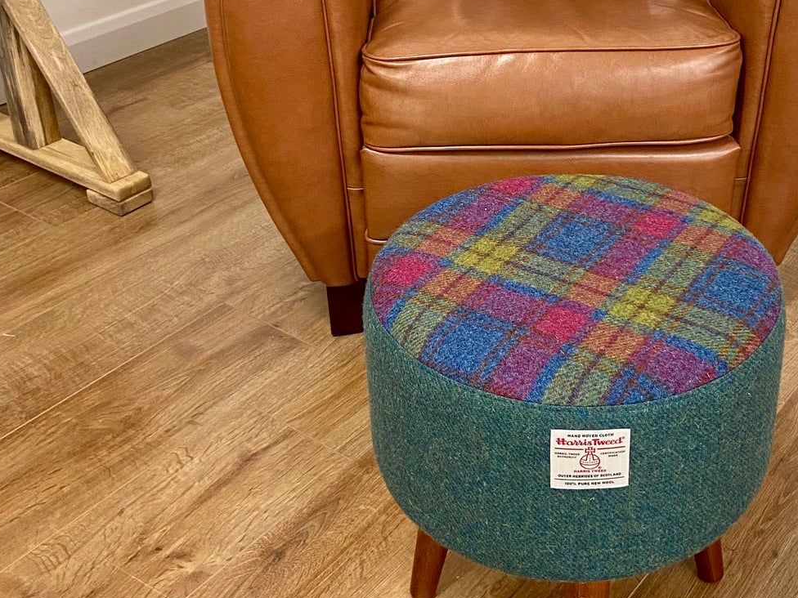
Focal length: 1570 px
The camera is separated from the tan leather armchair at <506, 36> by 1.96 m.
